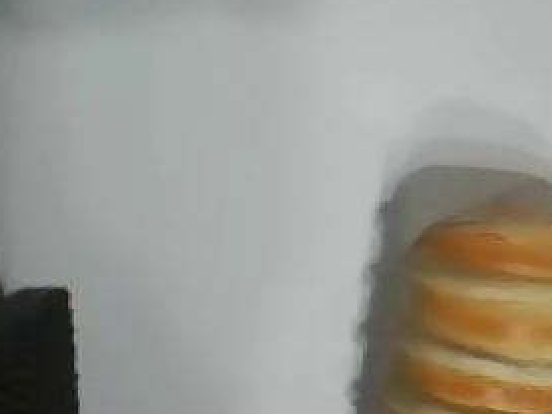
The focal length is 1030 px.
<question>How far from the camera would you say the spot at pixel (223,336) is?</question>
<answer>13.8 inches.</answer>
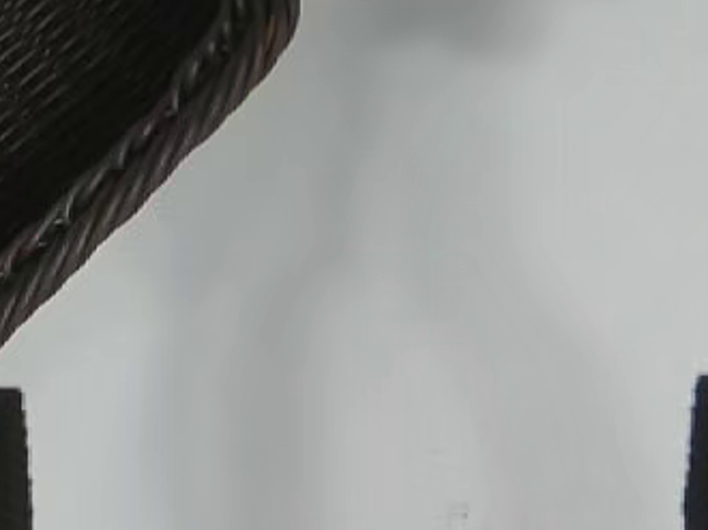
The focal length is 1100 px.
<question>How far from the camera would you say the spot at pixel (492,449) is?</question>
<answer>13.8 inches.</answer>
